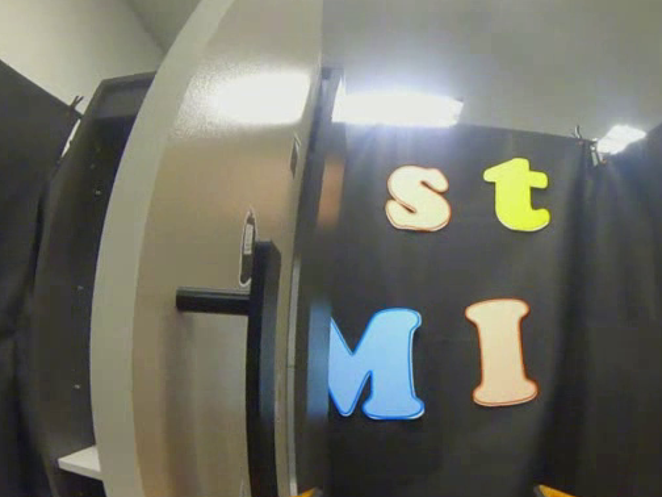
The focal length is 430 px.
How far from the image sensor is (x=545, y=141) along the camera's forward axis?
1.102 metres

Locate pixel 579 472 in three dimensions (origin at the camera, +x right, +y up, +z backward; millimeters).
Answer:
(581, -585, -769)

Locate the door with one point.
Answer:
[205, 324]

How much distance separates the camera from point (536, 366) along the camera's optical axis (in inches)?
35.21

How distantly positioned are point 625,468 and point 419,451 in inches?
18.94

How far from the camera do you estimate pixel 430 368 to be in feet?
3.111

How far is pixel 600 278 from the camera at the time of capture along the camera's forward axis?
882mm

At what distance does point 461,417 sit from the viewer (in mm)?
892

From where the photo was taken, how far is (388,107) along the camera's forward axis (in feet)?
4.344

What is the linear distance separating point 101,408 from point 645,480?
3.051 ft

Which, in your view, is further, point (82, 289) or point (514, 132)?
point (514, 132)

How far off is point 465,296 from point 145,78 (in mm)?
852

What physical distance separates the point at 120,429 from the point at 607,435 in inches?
39.13

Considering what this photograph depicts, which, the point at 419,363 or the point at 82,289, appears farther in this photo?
the point at 419,363

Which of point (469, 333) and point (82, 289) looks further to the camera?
point (469, 333)

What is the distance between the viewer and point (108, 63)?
113.6cm

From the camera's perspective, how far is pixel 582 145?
1075mm

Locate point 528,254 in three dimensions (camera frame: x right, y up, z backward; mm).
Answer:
(484, -1, -995)
